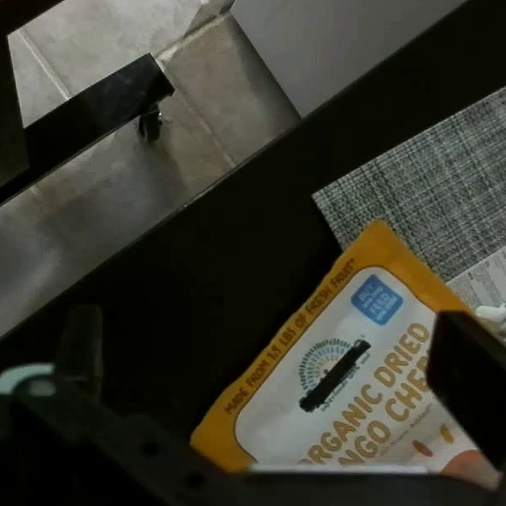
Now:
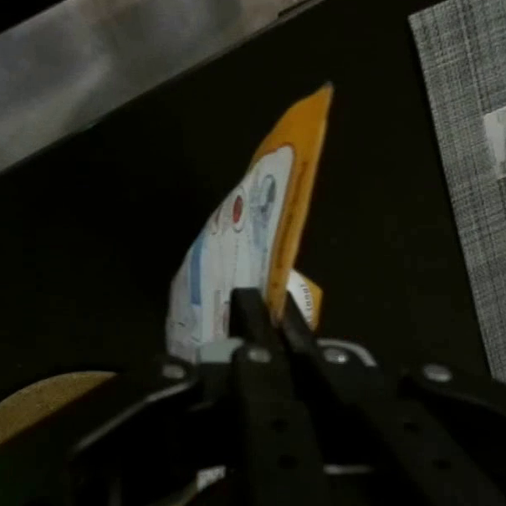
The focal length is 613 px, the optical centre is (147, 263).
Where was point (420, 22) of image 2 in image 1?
[327, 199]
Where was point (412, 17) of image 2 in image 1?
[317, 195]
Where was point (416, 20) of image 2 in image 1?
[321, 198]
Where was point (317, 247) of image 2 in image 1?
hidden
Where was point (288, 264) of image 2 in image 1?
moved
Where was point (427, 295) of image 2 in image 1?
out of view
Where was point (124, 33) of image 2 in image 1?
[68, 226]
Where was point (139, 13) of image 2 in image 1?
[81, 206]
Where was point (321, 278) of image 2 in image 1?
out of view
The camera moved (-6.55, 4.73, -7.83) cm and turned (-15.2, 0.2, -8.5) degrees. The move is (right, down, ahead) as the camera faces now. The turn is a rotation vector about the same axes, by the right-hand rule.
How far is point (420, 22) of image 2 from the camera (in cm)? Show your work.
Match in image 1: (327, 199)
Lens distortion: small
Corrected for the turn = (327, 199) rotated by (15.2, -0.2, 8.5) degrees = (356, 56)
Shift in x = 356 - 420 = -64 px
Pixels from centre = 356 - 147 = 209 px
Depth = (focal length * move right - pixels from centre * move ahead) / shift = (613 * (-6.55) - 209 * (-7.83)) / (-64) = (-4015.15 - (-1636.47)) / (-64) = -2378.68 / (-64) = 37.2 cm
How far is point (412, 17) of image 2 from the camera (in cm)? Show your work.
Match in image 1: (317, 195)
Lens distortion: small
Corrected for the turn = (317, 195) rotated by (15.2, -0.2, 8.5) degrees = (346, 50)
Shift in x = 346 - 412 = -66 px
Pixels from centre = 346 - 147 = 199 px
Depth = (focal length * move right - pixels from centre * move ahead) / shift = (613 * (-6.55) - 199 * (-7.83)) / (-66) = (-4015.15 - (-1558.17)) / (-66) = -2456.98 / (-66) = 37.2 cm
